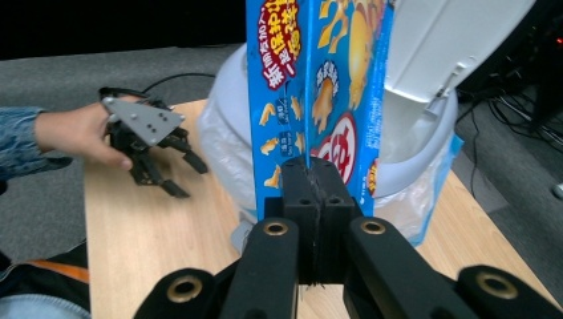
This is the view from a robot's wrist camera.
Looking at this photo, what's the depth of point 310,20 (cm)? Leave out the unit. 9.7
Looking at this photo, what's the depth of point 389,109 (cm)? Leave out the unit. 30.0
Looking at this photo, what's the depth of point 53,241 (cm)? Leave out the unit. 97.5
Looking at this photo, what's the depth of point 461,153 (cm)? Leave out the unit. 146.6
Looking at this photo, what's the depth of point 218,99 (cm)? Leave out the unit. 22.3
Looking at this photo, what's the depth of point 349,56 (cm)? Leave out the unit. 11.2
